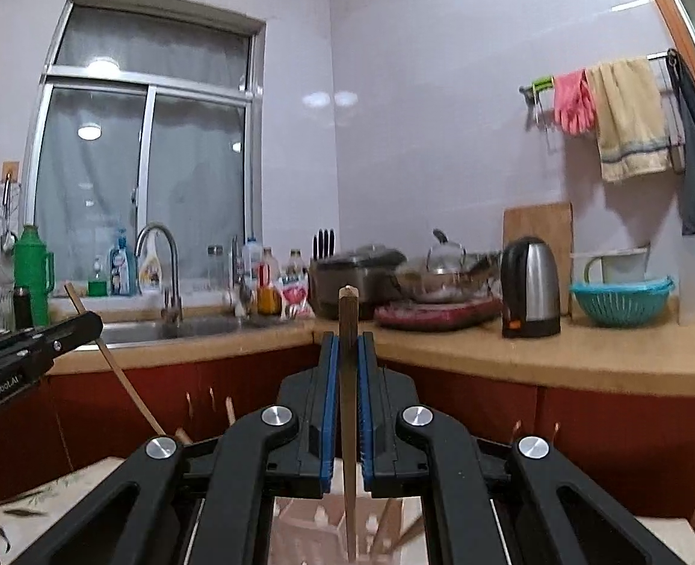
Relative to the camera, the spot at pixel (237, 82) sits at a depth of 1.8 m.
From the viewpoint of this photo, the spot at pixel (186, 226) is 1.6 m away.
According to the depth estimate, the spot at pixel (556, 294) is 0.8 m from the camera.
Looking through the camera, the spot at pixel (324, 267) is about 1.3 m away.
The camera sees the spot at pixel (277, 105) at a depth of 1.7 m.
